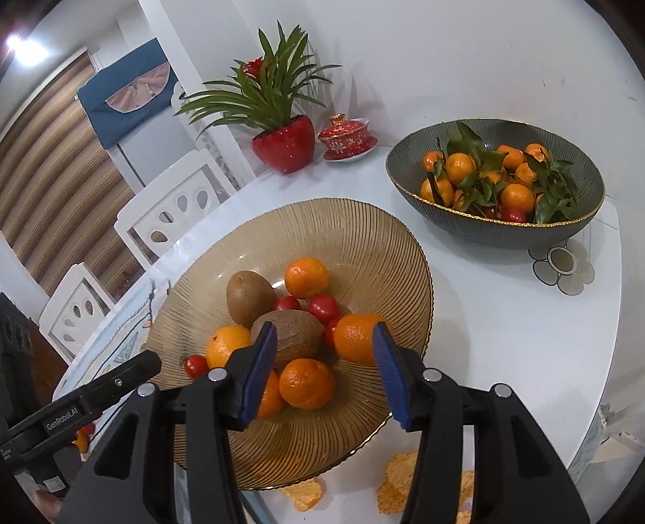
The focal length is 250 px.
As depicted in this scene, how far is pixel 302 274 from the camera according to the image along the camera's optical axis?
0.781 feet

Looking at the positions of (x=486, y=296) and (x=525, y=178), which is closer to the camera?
(x=486, y=296)

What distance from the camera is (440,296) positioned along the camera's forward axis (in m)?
0.212

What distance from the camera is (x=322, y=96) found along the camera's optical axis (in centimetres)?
51.2

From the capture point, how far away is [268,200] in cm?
50.5

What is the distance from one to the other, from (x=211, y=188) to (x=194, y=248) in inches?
10.76

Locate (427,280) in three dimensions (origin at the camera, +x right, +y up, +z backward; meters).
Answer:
(0.065, -0.009, -0.145)

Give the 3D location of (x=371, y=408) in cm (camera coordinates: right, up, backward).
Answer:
(3.3, -9.6, -14.6)

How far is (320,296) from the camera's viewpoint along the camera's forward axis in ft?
0.758

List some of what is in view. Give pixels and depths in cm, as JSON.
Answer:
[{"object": "red plant pot", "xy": [286, 143], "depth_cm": 50.1}, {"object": "white table", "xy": [496, 323], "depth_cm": 17.0}, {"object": "dark green bowl", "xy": [500, 234], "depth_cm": 15.6}]

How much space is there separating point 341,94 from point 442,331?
53.1cm

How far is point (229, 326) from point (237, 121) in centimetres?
46.9

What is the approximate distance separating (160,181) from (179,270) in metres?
0.342

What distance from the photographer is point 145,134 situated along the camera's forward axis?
0.792 m

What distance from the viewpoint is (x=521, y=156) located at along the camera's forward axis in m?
0.231

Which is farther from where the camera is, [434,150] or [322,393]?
[434,150]

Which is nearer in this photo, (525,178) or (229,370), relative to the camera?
(229,370)

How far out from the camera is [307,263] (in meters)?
0.242
